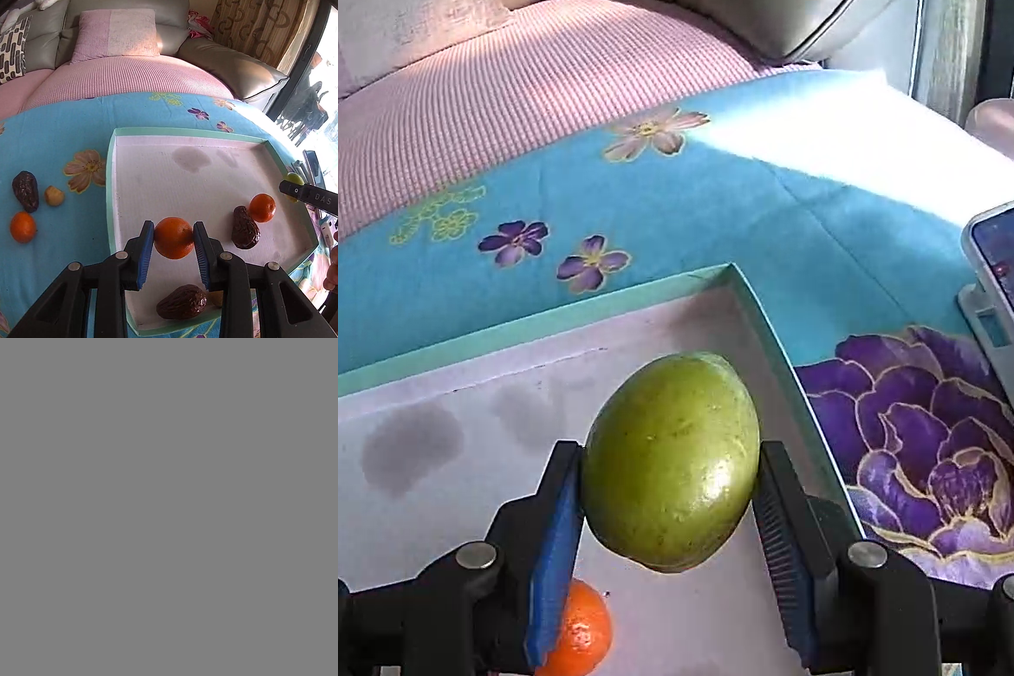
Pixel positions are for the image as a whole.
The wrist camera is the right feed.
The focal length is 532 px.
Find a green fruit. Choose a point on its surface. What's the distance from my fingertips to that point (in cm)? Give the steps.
Where the fingertips would meet: at (667, 465), depth ~ 12.9 cm
Green fruit: at (671, 461), depth ~ 10.2 cm
Ahead = object depth - fingertip depth = 10.2 - 12.9 = -2.7 cm
Right of the fingertips ~ 0.0 cm
Down from the fingertips ~ -0.8 cm
Total distance = sqrt(ahead**2 + right**2 + down**2) = sqrt((-2.7)**2 + 0.0**2 + (-0.8)**2) = 2.8 cm
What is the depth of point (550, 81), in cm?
48.0
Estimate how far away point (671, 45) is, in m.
0.494
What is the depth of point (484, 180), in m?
0.385
